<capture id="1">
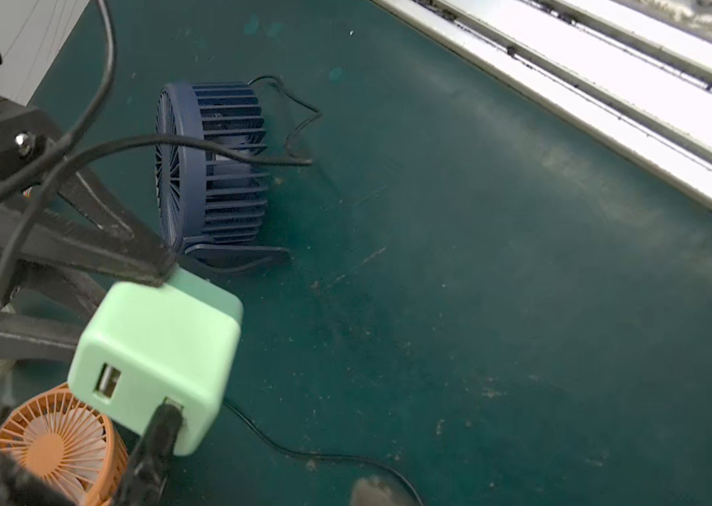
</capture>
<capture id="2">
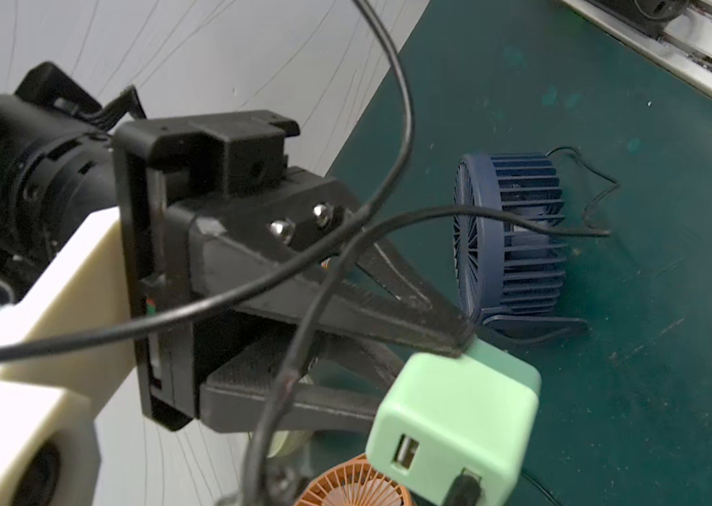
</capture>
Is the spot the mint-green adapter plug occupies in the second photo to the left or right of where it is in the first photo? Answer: right
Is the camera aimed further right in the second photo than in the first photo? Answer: no
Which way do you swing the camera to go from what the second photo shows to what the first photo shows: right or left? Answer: right
